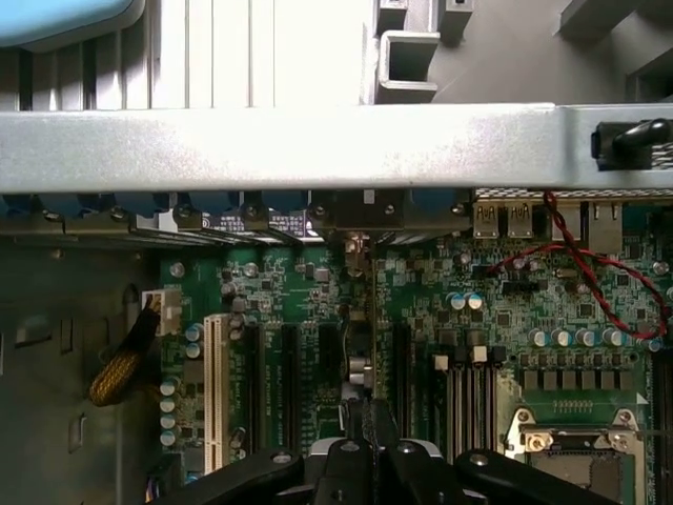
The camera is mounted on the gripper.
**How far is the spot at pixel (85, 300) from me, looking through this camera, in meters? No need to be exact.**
It's about 0.18 meters away.

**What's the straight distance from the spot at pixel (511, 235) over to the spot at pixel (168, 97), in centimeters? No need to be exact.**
22 centimeters or so.

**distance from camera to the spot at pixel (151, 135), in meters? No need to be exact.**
Close to 0.08 meters.

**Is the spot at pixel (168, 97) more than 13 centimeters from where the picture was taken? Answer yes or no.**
Yes

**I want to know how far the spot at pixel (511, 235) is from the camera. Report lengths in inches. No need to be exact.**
The spot at pixel (511, 235) sits about 8 inches away.

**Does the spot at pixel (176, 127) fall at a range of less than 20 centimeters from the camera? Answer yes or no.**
Yes

